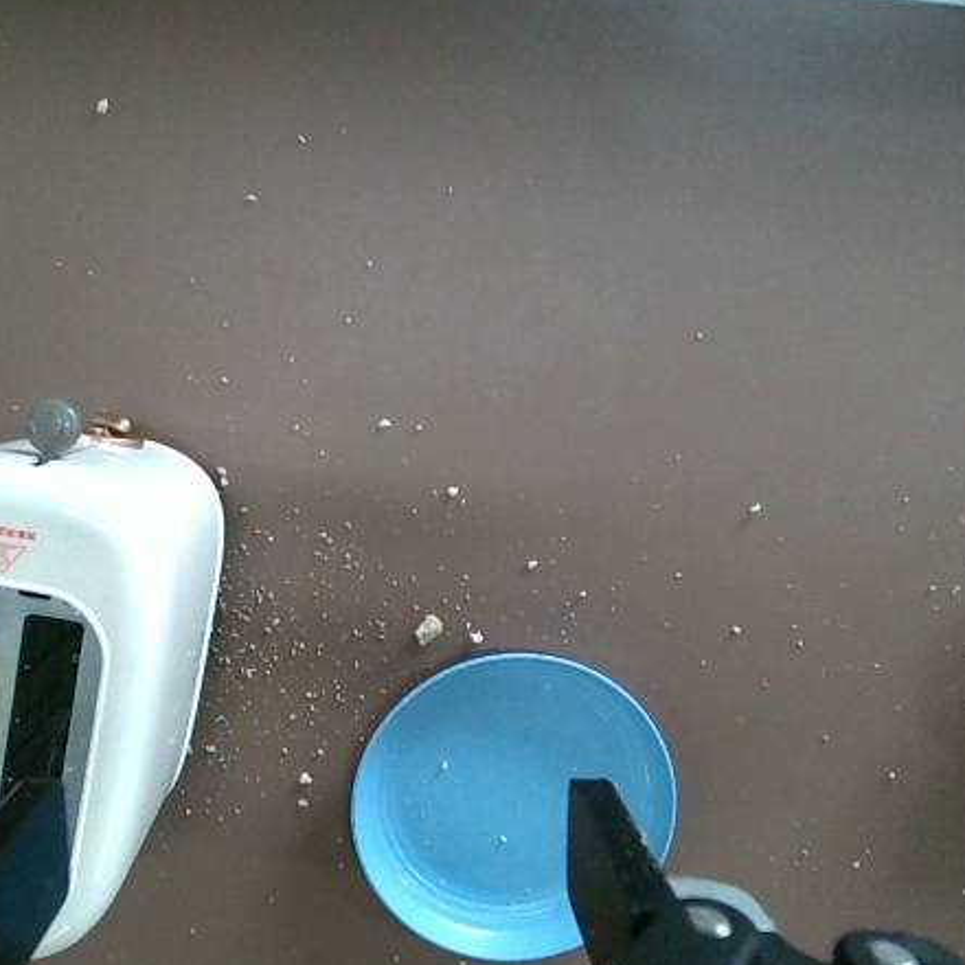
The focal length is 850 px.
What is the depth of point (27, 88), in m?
0.479
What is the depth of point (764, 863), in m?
0.547
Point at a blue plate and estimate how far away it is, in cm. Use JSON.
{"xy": [466, 773], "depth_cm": 52.7}
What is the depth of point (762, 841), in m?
0.545
